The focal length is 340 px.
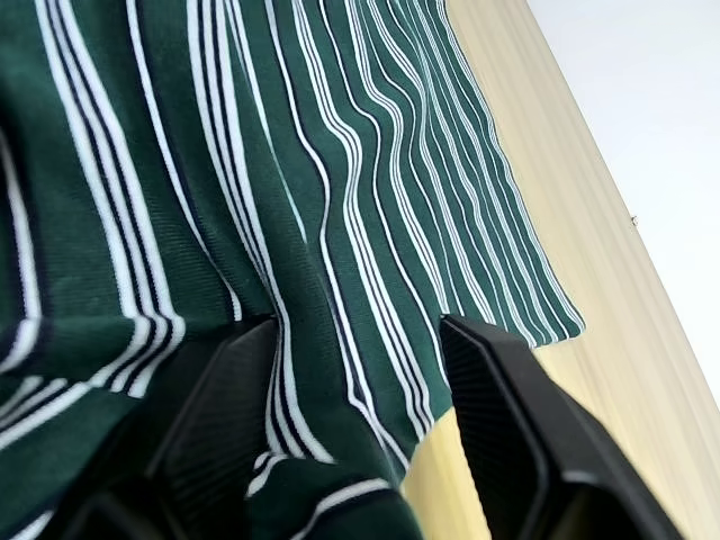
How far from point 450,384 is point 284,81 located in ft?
0.40

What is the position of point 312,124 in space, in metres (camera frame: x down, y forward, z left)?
(-0.065, 0.132, 0.019)

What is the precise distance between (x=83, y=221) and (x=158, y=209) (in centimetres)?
1.6

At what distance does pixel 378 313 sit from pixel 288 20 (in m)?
0.12

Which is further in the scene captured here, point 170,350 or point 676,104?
point 676,104

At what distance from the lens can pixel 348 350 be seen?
11.0cm

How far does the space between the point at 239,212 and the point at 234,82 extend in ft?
0.12

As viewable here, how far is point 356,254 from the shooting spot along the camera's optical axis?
0.13m

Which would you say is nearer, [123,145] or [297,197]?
[123,145]

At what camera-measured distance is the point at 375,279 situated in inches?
5.10

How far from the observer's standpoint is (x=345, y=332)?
0.368 ft

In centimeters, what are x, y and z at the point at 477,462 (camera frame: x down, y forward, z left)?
(3.7, 7.4, -2.5)

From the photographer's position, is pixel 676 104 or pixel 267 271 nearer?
pixel 267 271

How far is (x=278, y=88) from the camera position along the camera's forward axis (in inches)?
4.95

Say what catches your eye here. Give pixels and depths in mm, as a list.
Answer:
- striped fabric [305, 372]: 97 mm

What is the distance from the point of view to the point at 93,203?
7.7 cm

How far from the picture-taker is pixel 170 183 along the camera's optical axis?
0.294 feet

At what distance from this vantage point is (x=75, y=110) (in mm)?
77
